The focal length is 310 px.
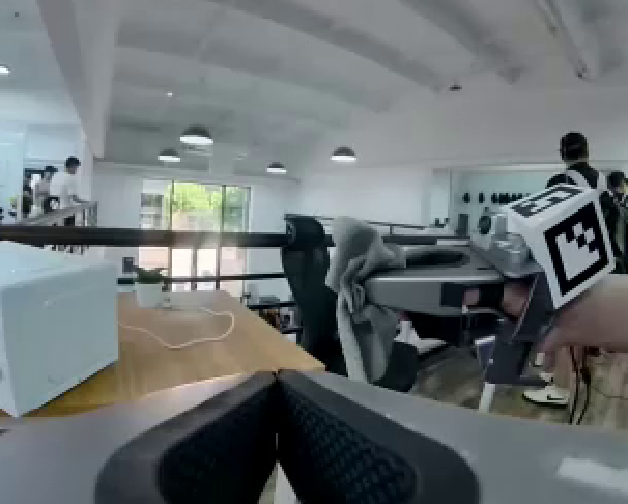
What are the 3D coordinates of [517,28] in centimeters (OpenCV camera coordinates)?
(281.6, -288.2, 324.6)

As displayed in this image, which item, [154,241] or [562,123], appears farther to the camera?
[562,123]

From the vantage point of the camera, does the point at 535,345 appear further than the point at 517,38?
No

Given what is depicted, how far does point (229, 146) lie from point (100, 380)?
6.205 metres

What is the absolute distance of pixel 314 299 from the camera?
157.6 centimetres

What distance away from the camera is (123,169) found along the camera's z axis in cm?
558.0

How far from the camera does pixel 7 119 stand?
347.2 centimetres

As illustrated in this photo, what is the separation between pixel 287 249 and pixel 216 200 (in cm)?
523.5

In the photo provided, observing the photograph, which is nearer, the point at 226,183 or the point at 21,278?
the point at 21,278

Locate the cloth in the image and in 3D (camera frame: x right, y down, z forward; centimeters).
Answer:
[359, 272], at (3.7, 1.7, 25.6)

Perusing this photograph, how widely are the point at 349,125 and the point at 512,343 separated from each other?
709.6 cm

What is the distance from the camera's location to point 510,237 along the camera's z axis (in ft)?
0.783

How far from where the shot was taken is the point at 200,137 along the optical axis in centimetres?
446.5

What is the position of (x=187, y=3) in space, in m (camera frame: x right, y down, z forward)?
(-1.512, -3.057, 2.960)

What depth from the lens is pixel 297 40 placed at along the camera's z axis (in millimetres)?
3984

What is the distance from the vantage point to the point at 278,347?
0.957 meters

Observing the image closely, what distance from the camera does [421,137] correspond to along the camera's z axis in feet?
19.527

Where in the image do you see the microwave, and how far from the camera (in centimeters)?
[15, 324], 38.7 centimeters

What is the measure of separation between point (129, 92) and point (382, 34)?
471.5cm
